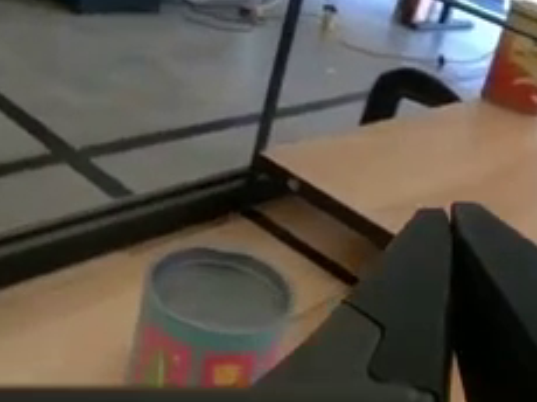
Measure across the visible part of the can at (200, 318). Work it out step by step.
Actual size ≈ 5.8 cm
Edge pixels: (142, 310), (285, 331)
Size in the image = sqrt((285 - 142)^2 + (331 - 310)^2) = 145 px
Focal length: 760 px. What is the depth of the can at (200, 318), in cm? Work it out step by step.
Distance from the camera = focal length * actual size / size in the image = 760 * 5.8 / 145 = 30.4 cm
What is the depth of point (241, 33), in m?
3.877
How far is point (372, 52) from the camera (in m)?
4.177
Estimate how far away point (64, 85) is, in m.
2.687
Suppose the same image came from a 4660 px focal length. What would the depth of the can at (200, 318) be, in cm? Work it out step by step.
Distance from the camera = focal length * actual size / size in the image = 4660 * 5.8 / 145 = 186.4 cm
